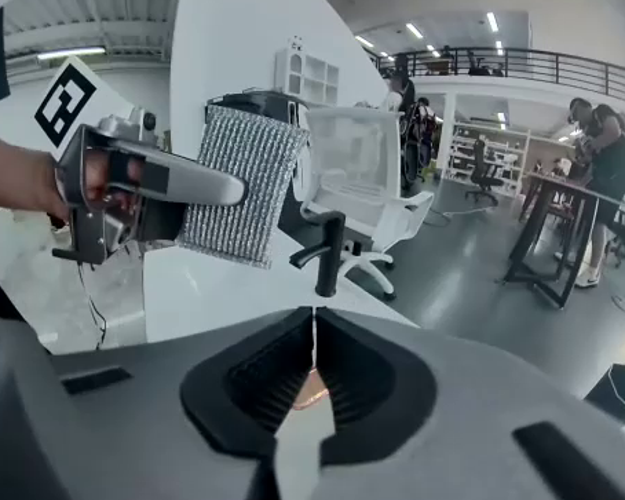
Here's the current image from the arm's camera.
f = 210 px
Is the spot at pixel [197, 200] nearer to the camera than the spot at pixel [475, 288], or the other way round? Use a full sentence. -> Between the spot at pixel [197, 200] and the spot at pixel [475, 288], the nearer to the camera turns out to be the spot at pixel [197, 200].
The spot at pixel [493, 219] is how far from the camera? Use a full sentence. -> The depth at the spot at pixel [493, 219] is 222.7 centimetres.
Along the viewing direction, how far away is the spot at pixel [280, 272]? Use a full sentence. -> The spot at pixel [280, 272] lies at roughly 50.0 centimetres from the camera.
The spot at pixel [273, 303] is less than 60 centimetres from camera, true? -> Yep.
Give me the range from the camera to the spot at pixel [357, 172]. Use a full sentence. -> The spot at pixel [357, 172] is at a depth of 80.1 centimetres.
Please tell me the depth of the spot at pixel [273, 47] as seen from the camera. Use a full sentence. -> The estimated depth of the spot at pixel [273, 47] from the camera is 166.6 centimetres.
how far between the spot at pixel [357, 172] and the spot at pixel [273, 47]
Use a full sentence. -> distance from the spot at pixel [357, 172] to the spot at pixel [273, 47] is roughly 227.0 centimetres
